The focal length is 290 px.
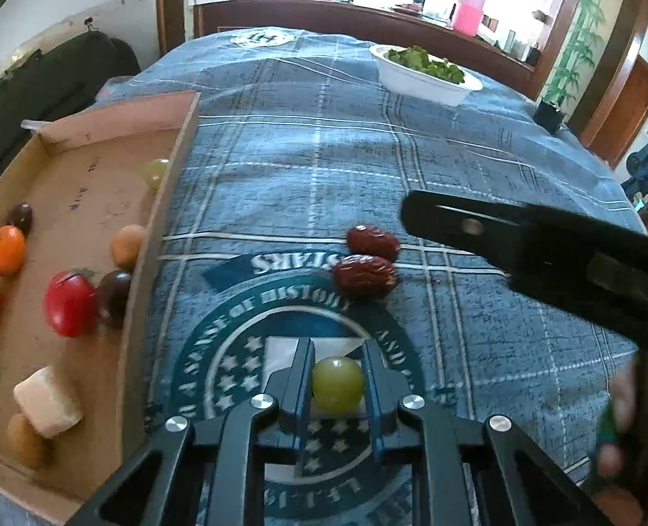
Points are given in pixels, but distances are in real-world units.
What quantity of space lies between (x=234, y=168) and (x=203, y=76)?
17.8 centimetres

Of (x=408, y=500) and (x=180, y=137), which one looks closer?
(x=408, y=500)

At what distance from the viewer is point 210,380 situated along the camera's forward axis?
0.112 metres

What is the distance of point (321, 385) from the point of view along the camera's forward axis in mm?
104

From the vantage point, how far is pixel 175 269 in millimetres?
141

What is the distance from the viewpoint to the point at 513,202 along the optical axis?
0.213 m

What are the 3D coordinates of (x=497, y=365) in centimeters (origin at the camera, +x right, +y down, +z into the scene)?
(9.2, 5.5, 12.6)

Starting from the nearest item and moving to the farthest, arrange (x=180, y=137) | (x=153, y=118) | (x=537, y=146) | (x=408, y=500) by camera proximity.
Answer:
1. (x=408, y=500)
2. (x=180, y=137)
3. (x=153, y=118)
4. (x=537, y=146)

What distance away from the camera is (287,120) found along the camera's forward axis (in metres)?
0.237

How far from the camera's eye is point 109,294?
103 millimetres

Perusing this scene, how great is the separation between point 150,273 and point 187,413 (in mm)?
68

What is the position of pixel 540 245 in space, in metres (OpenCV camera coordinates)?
(0.061, -0.006, 0.065)

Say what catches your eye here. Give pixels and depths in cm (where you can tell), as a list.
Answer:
- green grape [337, 389]: 10.2 cm
- cardboard tray [85, 182]

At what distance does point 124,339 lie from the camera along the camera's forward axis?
0.276 ft

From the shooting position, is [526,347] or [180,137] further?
[180,137]

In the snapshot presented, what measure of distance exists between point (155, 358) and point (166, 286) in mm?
39

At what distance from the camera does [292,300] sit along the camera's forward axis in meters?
0.138

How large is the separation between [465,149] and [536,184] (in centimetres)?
9.3
